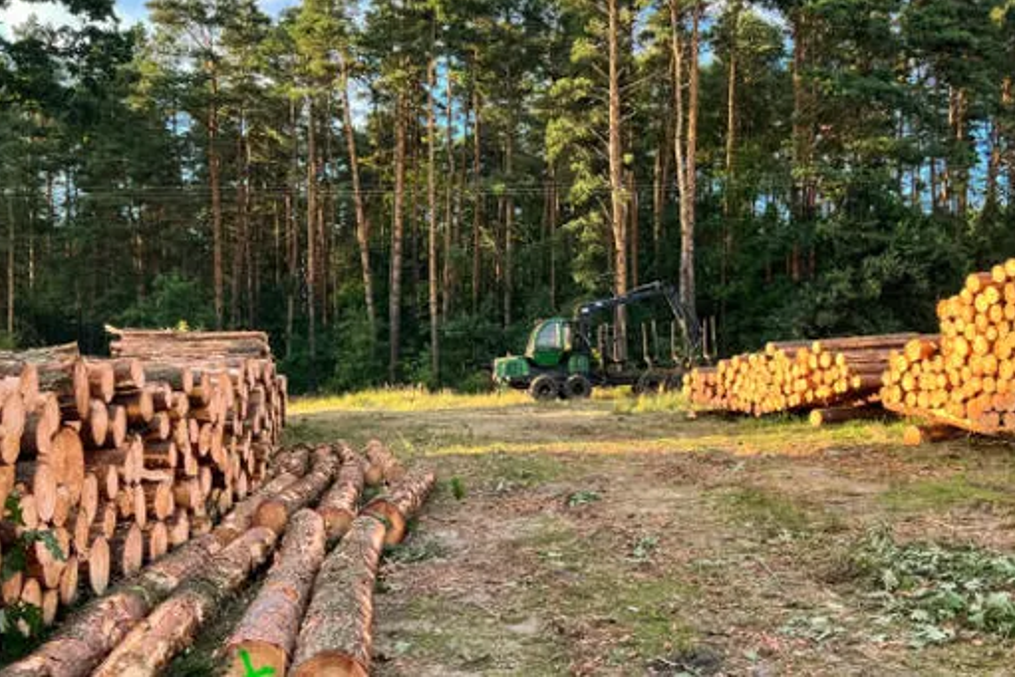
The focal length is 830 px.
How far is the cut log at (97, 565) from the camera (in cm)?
455.5
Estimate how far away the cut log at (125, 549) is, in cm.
489.8
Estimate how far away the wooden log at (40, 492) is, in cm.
412.1
